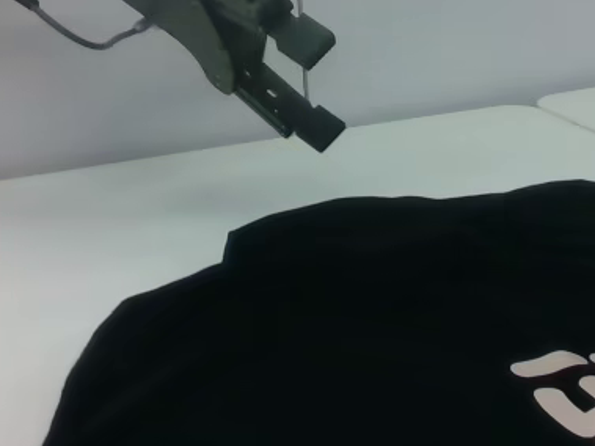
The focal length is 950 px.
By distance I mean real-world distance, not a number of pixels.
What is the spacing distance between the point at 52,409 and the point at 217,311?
9.3 cm

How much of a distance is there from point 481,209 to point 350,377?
20.7cm

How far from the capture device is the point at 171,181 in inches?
27.89

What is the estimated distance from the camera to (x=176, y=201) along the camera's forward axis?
66.4 cm

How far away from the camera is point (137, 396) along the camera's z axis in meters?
0.417

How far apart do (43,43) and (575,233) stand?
1.364 ft

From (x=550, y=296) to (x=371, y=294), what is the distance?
9.1 centimetres

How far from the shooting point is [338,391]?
16.18 inches

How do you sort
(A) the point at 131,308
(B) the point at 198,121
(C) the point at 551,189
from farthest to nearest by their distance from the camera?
1. (B) the point at 198,121
2. (C) the point at 551,189
3. (A) the point at 131,308

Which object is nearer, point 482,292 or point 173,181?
point 482,292

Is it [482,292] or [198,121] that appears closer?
[482,292]

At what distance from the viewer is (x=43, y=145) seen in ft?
2.459

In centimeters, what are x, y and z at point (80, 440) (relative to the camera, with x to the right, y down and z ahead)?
(-8.5, 8.6, 38.9)

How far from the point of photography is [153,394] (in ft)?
1.369

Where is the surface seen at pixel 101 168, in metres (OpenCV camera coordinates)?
(-0.153, -0.043, 0.751)

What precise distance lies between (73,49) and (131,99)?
0.192 feet

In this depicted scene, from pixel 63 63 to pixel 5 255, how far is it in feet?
0.636

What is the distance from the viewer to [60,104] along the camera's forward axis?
741 mm

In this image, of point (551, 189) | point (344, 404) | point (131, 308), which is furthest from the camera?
point (551, 189)

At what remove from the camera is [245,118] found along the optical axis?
0.791 m

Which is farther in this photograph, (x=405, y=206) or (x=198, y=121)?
(x=198, y=121)

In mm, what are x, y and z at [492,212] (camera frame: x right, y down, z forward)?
(120, -6, 583)

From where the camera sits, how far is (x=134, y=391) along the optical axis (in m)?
0.421
